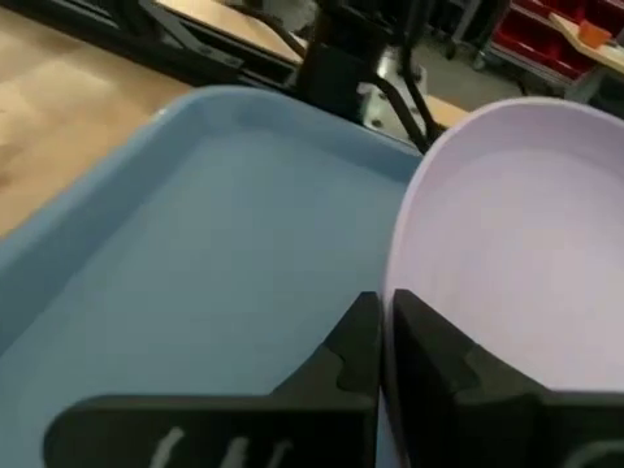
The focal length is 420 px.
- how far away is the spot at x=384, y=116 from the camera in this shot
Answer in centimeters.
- 29.1 cm or so.
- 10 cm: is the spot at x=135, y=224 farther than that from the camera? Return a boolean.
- true
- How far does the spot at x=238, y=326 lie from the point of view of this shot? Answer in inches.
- Estimated at 6.7 in.
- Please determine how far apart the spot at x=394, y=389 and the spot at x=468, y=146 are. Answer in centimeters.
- About 9.3 cm apart.
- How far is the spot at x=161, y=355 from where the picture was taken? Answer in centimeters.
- I'd say 15.2 cm.
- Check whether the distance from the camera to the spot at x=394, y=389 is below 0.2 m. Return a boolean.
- true
